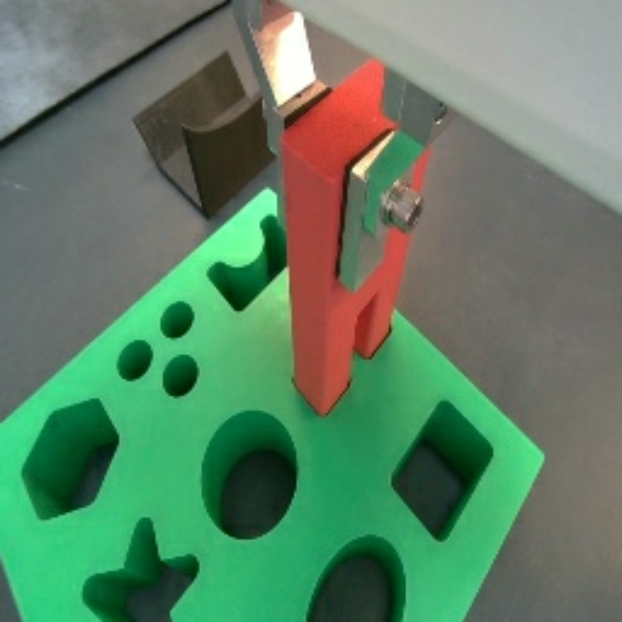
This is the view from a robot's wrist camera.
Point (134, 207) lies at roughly 14.1 inches from the camera.
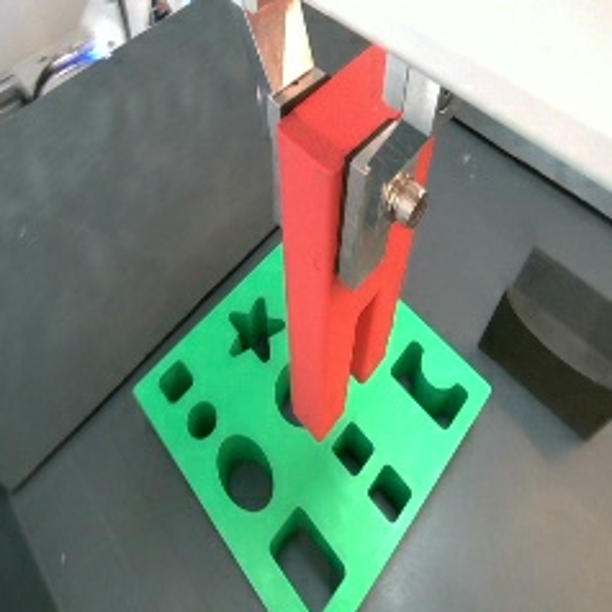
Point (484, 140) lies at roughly 22.6 inches from the camera.
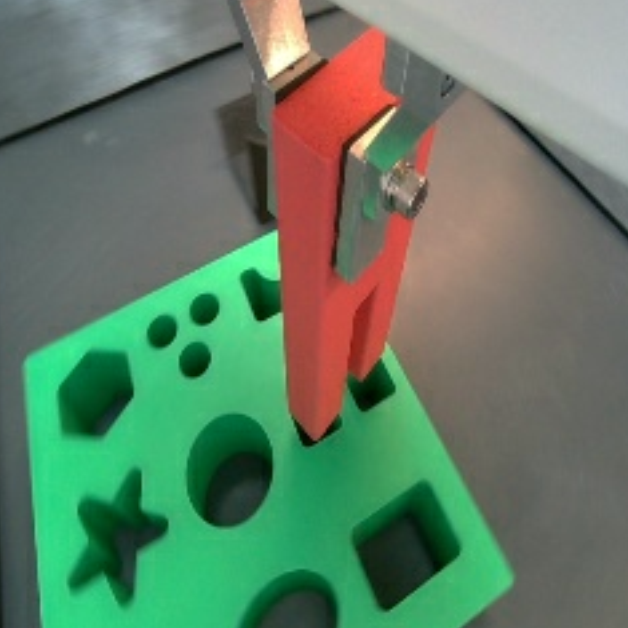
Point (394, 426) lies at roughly 10.1 inches from the camera.
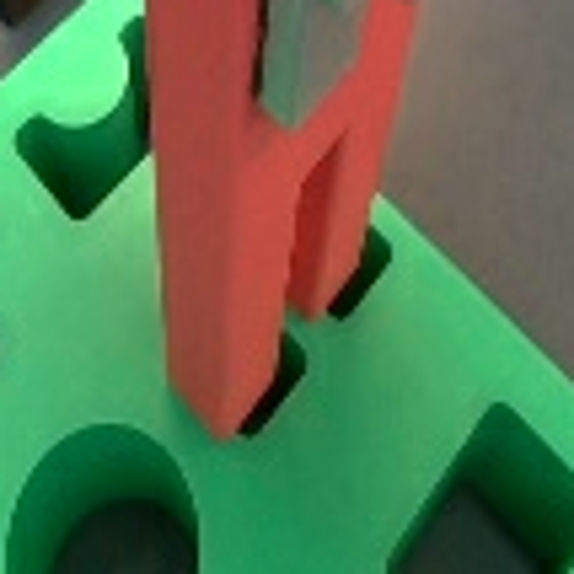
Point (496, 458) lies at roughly 10.5 inches from the camera.
